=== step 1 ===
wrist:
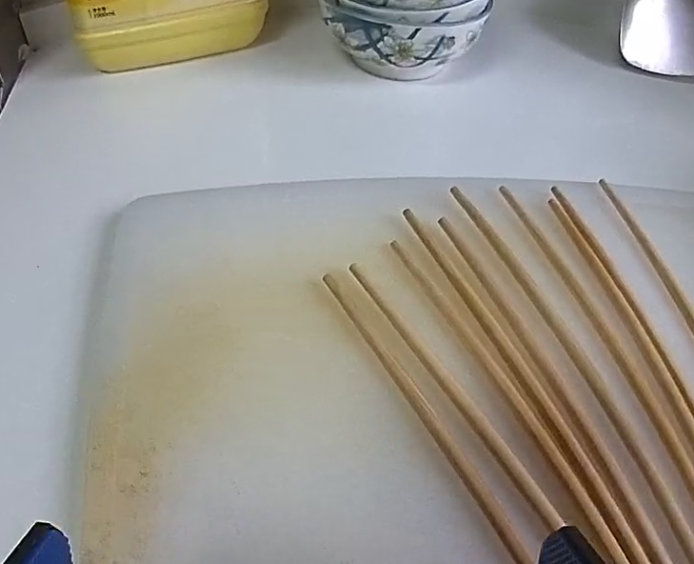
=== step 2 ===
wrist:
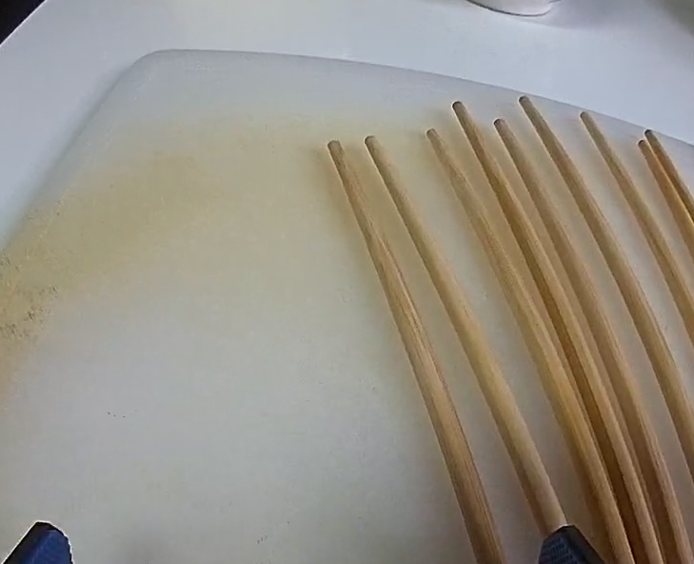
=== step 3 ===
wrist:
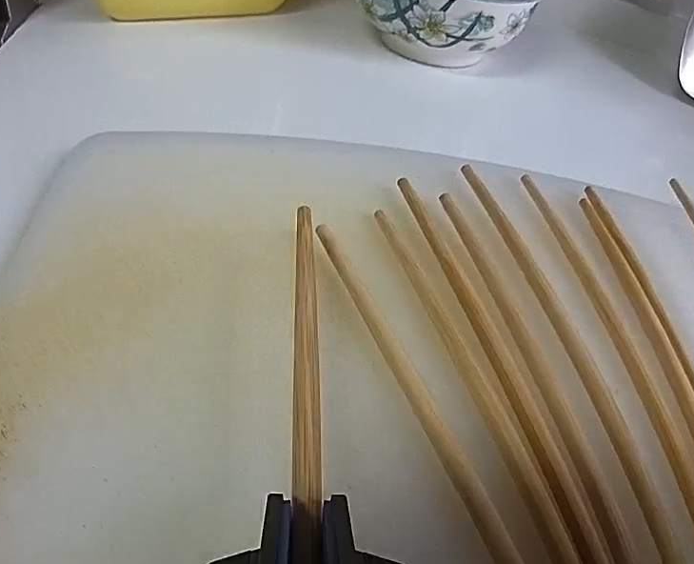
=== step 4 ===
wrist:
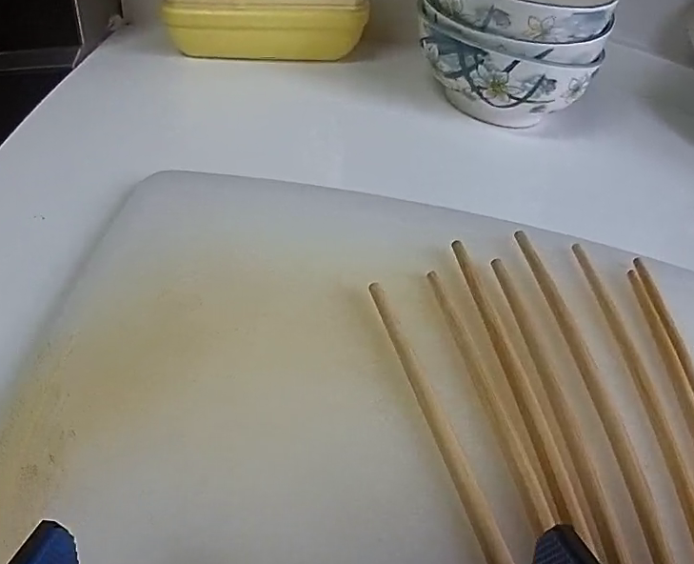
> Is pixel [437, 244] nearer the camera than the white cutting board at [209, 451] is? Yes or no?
no
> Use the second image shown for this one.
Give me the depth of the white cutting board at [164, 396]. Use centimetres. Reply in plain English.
Close to 14.9 centimeters.
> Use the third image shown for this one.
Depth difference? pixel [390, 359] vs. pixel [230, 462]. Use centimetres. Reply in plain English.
2.6 centimeters farther.
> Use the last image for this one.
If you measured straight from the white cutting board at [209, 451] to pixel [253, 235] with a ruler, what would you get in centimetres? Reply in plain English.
That's roughly 10.0 centimeters.
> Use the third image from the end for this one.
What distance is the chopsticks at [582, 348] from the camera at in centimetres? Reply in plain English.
About 16.0 centimeters.
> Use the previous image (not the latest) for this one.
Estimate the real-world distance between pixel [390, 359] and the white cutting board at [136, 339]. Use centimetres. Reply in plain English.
About 8.3 centimeters apart.
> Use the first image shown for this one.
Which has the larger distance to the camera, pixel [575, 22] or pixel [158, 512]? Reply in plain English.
I'd go with pixel [575, 22].
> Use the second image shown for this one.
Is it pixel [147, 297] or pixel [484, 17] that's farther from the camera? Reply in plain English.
pixel [484, 17]
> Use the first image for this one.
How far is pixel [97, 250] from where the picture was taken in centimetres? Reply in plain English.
I'd say 29.2 centimeters.
